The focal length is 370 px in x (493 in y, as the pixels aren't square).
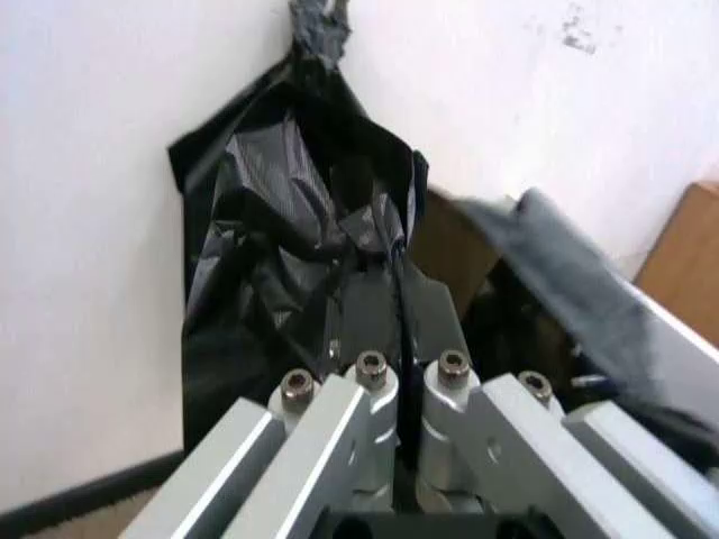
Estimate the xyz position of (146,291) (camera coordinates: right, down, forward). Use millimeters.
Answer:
(-265, 18, 452)

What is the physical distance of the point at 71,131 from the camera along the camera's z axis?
0.350 metres

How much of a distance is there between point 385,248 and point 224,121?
33.7 centimetres

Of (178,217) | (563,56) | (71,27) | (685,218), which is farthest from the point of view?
(685,218)

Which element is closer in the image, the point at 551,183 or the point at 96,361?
the point at 96,361

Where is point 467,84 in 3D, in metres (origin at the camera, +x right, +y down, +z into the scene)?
(0.181, -0.232, 0.599)

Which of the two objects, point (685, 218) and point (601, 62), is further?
point (685, 218)

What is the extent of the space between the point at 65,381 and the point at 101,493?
6.96 inches

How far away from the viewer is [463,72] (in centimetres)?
58.3

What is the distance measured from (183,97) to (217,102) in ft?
0.115

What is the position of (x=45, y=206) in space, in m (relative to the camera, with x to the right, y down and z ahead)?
(-0.316, -0.050, 0.363)

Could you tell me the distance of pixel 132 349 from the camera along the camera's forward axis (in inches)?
18.60

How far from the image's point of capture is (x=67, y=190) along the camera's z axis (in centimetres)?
36.7

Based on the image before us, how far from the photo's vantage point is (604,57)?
776mm

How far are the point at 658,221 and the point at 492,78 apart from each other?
128.6cm

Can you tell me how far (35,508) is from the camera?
49.1cm

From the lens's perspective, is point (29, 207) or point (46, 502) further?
point (46, 502)

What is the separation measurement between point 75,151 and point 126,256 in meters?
0.101

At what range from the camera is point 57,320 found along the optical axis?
1.348ft

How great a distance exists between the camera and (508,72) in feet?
2.094

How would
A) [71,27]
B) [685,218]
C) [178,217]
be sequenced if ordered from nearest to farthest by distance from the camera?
[71,27] < [178,217] < [685,218]

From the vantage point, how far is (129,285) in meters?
0.438

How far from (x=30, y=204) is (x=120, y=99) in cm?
11.8
